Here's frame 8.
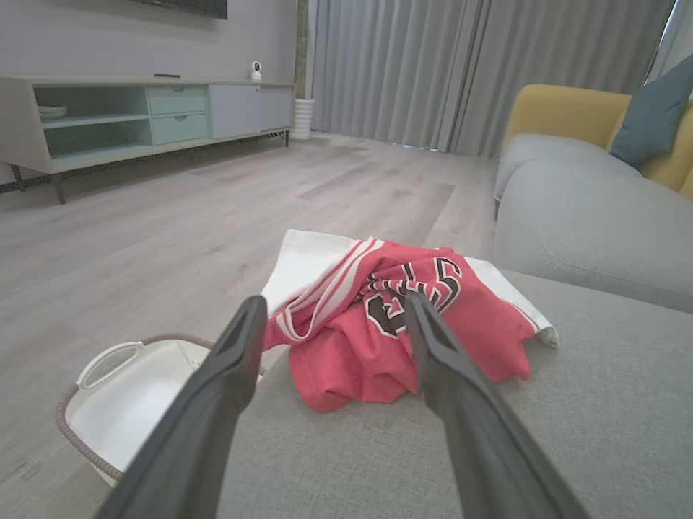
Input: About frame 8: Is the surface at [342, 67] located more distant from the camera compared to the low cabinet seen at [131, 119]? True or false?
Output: True.
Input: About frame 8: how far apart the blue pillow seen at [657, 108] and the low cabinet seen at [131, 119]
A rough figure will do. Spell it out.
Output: Eight feet.
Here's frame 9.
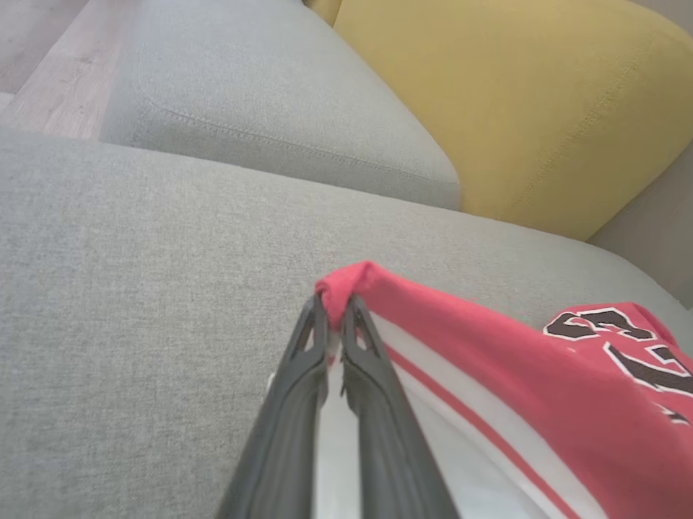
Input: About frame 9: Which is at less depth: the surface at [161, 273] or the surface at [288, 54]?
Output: The surface at [161, 273].
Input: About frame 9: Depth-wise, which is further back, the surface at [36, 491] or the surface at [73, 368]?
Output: The surface at [73, 368].
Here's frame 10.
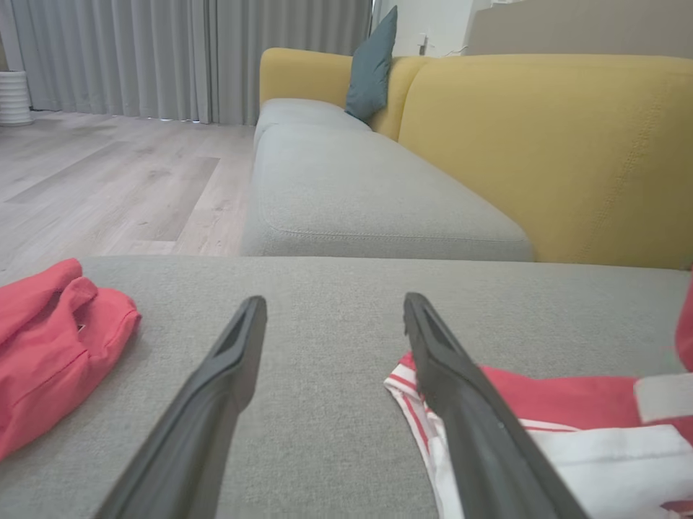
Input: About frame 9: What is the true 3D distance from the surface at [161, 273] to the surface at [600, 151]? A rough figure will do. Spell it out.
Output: Two feet.
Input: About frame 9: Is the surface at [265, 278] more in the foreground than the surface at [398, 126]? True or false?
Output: True.
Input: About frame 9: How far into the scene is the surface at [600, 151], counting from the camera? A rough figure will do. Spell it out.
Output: Two feet.
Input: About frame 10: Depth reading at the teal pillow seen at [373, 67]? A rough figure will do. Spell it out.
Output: Six feet.
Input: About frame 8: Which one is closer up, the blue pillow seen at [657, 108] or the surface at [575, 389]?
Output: The surface at [575, 389].
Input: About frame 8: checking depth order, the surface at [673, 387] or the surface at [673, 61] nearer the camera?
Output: The surface at [673, 387].
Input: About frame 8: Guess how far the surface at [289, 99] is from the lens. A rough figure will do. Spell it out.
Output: Ten feet.
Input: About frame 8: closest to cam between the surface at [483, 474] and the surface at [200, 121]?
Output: The surface at [483, 474].
